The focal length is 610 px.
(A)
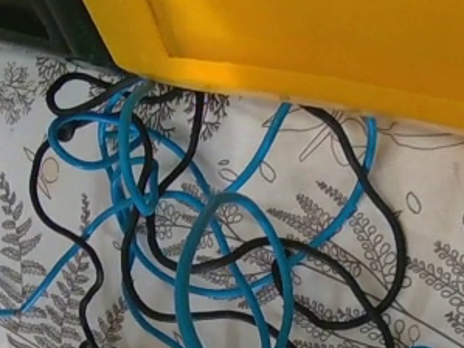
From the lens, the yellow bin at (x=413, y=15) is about 8.0 cm away.
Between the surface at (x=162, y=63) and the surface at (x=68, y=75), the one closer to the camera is the surface at (x=162, y=63).
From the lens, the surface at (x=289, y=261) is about 13.1 cm away.
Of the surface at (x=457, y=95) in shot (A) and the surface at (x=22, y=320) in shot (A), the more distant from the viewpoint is the surface at (x=22, y=320) in shot (A).
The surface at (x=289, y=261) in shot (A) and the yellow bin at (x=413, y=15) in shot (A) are 6.6 cm apart.
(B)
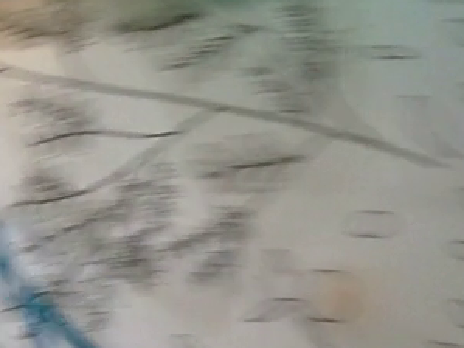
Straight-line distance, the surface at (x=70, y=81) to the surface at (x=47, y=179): 1.9 cm.
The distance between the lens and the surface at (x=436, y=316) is 8.9 cm.
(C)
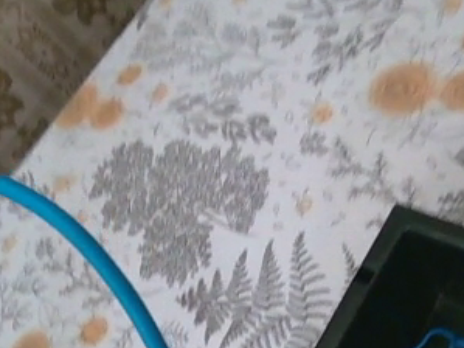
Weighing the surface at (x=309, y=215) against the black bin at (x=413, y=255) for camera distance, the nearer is the black bin at (x=413, y=255).
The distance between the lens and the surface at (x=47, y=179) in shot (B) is 12.1 cm.
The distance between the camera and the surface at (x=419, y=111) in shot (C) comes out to 36.5 cm.
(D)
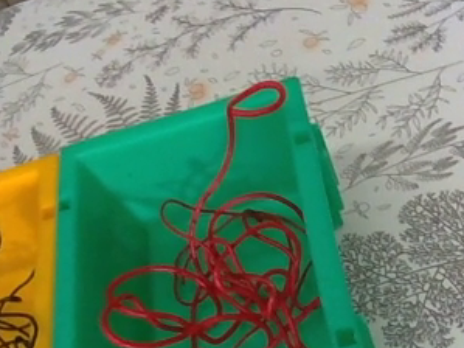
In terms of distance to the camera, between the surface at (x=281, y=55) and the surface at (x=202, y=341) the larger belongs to the surface at (x=281, y=55).
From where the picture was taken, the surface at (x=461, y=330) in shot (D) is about 26.5 cm away.
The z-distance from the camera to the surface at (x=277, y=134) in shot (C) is 40.9 cm.
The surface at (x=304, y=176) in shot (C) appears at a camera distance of 38.0 cm.
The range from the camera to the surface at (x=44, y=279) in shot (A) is 17.7 cm.
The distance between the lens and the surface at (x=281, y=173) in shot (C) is 39.0 cm.
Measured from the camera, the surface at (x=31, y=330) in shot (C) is 42.2 cm away.
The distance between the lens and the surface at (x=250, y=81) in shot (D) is 39.2 cm.
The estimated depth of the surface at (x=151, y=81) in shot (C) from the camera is 50.2 cm.
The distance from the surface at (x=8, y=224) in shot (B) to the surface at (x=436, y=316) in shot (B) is 8.5 cm.
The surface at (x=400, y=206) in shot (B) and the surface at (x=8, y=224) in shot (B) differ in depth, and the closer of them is the surface at (x=400, y=206) in shot (B).
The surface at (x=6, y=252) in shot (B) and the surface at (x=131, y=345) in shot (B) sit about 3.4 cm from each other.
